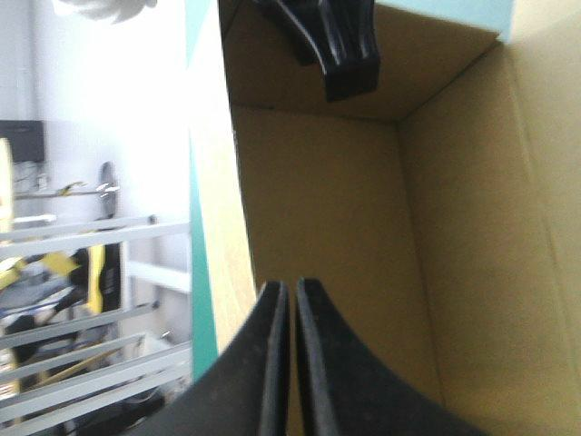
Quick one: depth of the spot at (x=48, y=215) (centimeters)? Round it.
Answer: Approximately 402 centimeters.
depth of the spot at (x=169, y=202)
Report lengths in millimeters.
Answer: The spot at (x=169, y=202) sits about 2439 millimeters away.
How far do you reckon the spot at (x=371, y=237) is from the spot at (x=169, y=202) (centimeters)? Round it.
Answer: approx 225 centimeters
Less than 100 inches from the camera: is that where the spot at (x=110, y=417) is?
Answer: yes
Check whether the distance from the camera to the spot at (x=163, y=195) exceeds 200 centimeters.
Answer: yes
